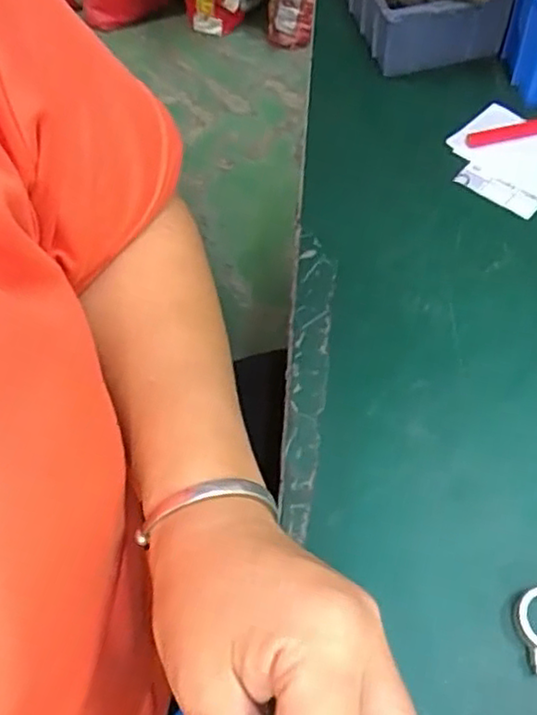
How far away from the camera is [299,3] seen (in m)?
1.700

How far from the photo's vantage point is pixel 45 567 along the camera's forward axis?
0.223 m

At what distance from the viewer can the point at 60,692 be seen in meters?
0.246

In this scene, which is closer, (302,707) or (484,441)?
(302,707)

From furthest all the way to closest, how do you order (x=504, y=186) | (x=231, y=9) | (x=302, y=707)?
(x=231, y=9), (x=504, y=186), (x=302, y=707)

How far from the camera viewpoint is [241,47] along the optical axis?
1.768 metres

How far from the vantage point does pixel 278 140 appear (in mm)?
1583

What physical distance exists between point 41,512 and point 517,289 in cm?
27.7

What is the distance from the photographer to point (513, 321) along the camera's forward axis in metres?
0.357

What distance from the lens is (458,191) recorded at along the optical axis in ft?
1.340

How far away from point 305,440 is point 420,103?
273 millimetres

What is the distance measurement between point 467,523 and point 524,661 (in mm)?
60

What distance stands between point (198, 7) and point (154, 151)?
1757mm

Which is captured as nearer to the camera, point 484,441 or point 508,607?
point 508,607

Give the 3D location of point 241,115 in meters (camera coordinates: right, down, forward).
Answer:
(-0.068, -0.620, 1.650)

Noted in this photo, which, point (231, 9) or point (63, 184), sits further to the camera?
point (231, 9)

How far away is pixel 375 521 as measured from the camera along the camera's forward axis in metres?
0.306

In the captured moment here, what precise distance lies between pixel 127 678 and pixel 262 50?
1742 mm

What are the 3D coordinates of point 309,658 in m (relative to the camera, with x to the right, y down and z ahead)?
(0.012, 0.085, 0.186)

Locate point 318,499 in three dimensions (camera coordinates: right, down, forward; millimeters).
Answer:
(25, 68, 314)

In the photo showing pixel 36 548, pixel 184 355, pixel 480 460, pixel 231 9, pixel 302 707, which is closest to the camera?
pixel 302 707

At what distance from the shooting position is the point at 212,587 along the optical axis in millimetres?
208

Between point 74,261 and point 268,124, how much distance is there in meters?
1.481
